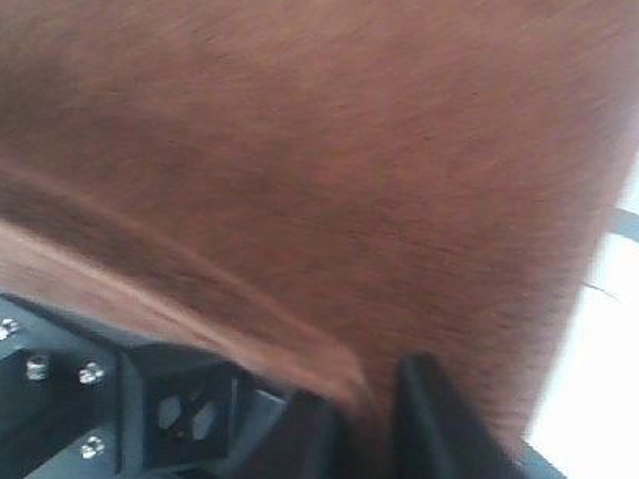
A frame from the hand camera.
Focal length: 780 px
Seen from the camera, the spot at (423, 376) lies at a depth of 109 mm.
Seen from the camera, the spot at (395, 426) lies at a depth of 110 mm.
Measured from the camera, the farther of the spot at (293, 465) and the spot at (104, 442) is the spot at (104, 442).
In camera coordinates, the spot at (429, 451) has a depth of 90 mm.
